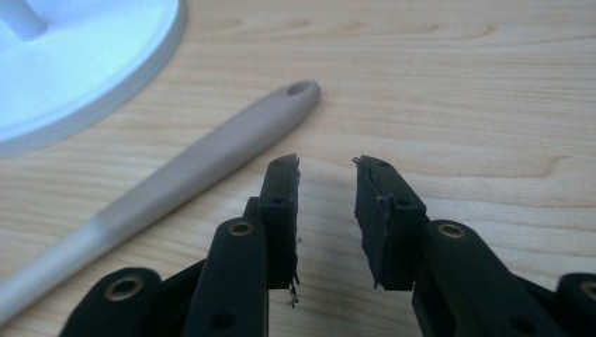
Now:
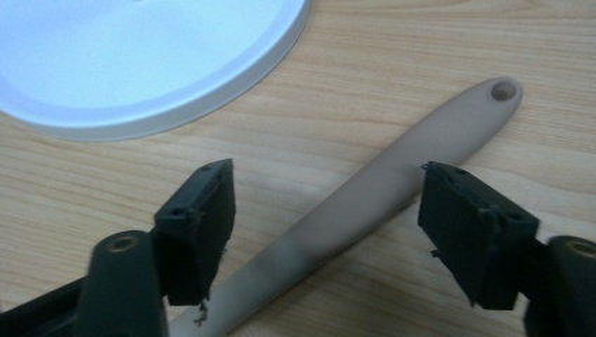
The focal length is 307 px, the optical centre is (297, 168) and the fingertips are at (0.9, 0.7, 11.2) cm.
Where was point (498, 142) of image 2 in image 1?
[306, 134]
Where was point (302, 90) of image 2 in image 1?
[159, 107]
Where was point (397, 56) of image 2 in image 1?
[242, 74]
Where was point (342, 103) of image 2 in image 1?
[189, 115]
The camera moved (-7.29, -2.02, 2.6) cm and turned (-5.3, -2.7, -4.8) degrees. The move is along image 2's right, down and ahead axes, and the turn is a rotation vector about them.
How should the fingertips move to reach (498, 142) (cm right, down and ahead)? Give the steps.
Same point in image 1: (306, 134)
Lens distortion: small
Corrected for the turn = (306, 134) rotated by (5.3, 2.7, 4.8) degrees = (325, 106)
Parallax in x = 325 - 498 = -173 px
Pixels from centre = 325 - 297 = 28 px
Depth = (focal length * move right - pixels from centre * move ahead) / parallax = (307 * (-7.29) - 28 * 2.6) / (-173) = (-2238.03 - 72.8) / (-173) = -2310.83 / (-173) = 13.4 cm
Right of the camera = (x - centre x) * depth / focal length = (498 - 297) * 13.4 / 307 = 8.8 cm
Down from the camera = (y - centre y) * depth / focal length = (142 - 168) * 13.4 / 307 = -1.1 cm
From the fingertips = (right, down, depth) - fingertips = (8.8, -1.1, 13.4) - (0.9, 0.7, 11.2) = (7.9, -1.8, 2.2) cm
Would the fingertips close on that exact spot? no
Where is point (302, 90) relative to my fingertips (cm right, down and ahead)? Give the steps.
Same point in image 1: (159, 107)
Lens distortion: small
Corrected for the turn = (159, 107) rotated by (5.3, 2.7, 4.8) degrees = (180, 67)
Parallax in x = 180 - 302 = -122 px
Pixels from centre = 180 - 297 = -117 px
Depth = (focal length * move right - pixels from centre * move ahead) / parallax = (307 * (-7.29) - (-117) * 2.6) / (-122) = (-2238.03 - (-304.2)) / (-122) = -1933.83 / (-122) = 15.9 cm
Right of the camera = (x - centre x) * depth / focal length = (302 - 297) * 15.9 / 307 = 0.3 cm
Down from the camera = (y - centre y) * depth / focal length = (90 - 168) * 15.9 / 307 = -4.0 cm
From the fingertips = (right, down, depth) - fingertips = (0.3, -4.0, 15.9) - (0.9, 0.7, 11.2) = (-0.6, -4.7, 4.7) cm
Would the fingertips close on that exact spot? no
